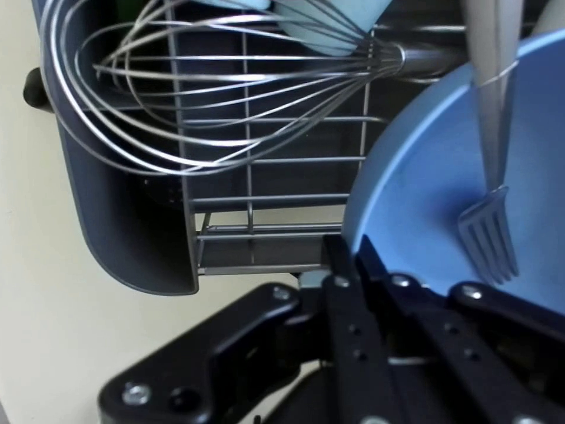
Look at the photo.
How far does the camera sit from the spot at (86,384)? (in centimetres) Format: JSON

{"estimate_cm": 48.5}

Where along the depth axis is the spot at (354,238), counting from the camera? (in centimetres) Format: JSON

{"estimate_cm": 15.5}

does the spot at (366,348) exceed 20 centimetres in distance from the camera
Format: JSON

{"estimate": false}

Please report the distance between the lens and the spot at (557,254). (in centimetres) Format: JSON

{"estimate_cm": 21.0}

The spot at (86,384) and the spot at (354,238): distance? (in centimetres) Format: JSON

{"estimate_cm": 45.5}

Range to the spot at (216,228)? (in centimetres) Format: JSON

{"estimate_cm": 33.5}

